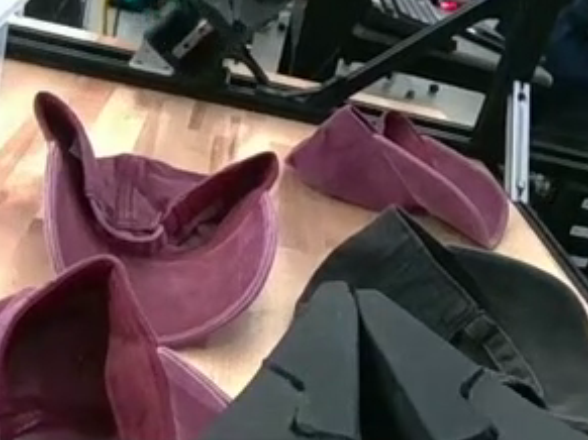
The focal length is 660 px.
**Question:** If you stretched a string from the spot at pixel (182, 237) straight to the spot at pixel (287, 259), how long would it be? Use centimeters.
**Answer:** 7.9 centimeters

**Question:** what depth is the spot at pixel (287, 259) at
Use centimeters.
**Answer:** 48.0 centimeters

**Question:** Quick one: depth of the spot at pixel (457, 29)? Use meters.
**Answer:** 0.724 meters

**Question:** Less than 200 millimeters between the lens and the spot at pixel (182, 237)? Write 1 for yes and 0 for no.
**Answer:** 0

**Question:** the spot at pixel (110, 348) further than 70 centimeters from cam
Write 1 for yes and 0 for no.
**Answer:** 0

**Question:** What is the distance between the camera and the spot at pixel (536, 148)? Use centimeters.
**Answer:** 81.4 centimeters

